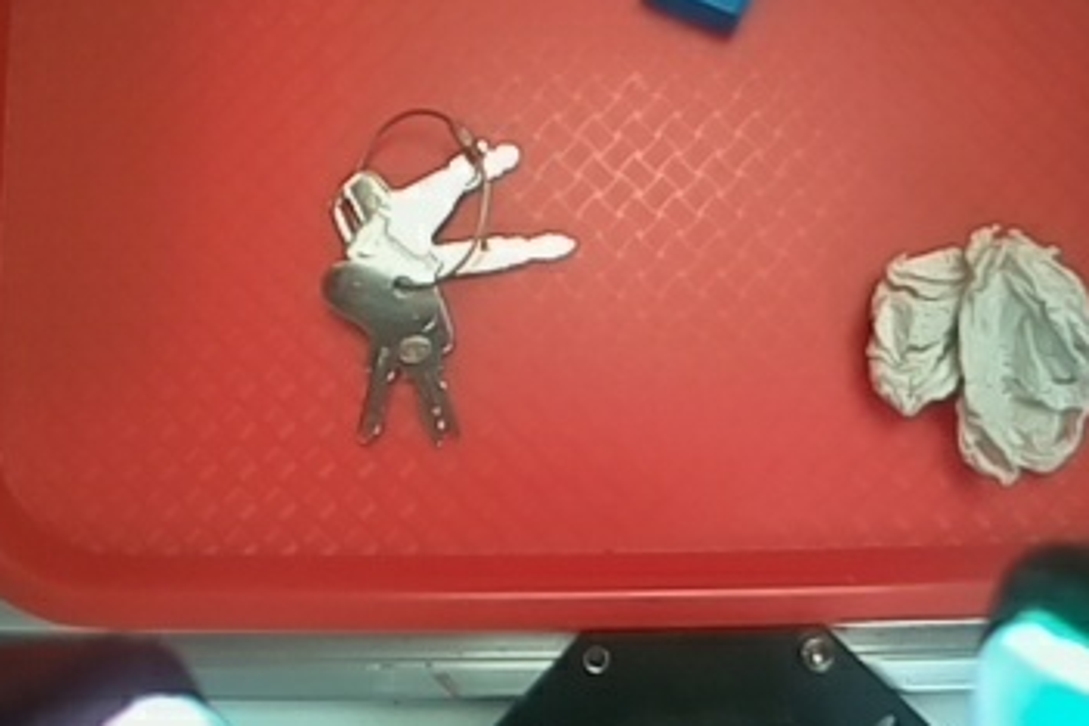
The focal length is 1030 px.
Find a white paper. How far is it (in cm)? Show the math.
Position in the image: (1012, 349)
Endpoints: (904, 254), (1082, 445)
Span in the image = √((1082 − 904)² + (445 − 254)²) = 261 px
Physical span ≈ 7.3 cm
Depth = focal length × physical span ÷ span in the image = 1030 × 7.3 ÷ 261 = 28.8 cm
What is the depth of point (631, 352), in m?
0.30
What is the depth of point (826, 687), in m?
0.27
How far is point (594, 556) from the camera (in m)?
0.29
